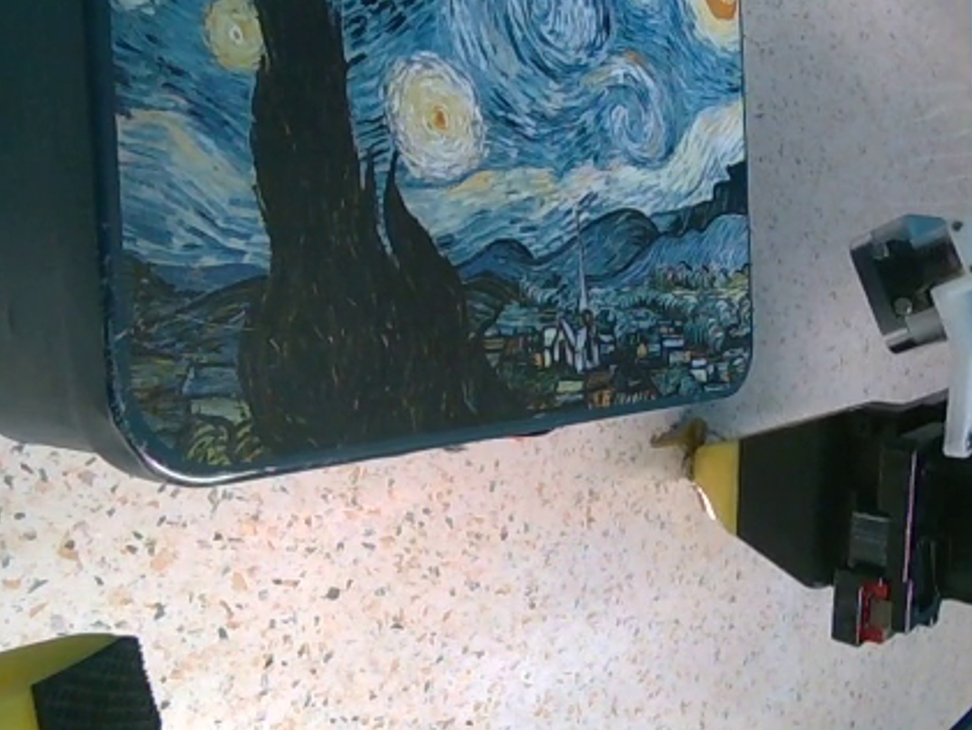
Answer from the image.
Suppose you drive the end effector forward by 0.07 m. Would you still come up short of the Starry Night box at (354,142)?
yes

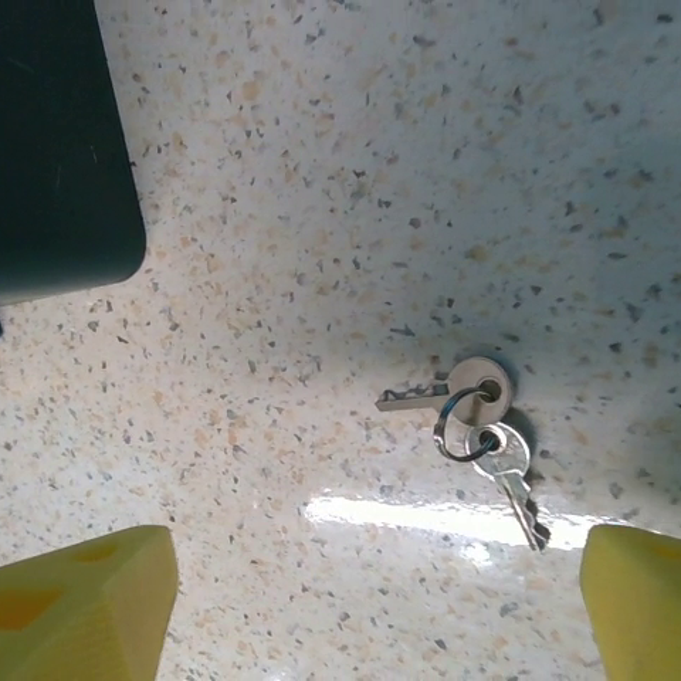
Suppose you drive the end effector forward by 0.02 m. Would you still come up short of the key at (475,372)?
yes

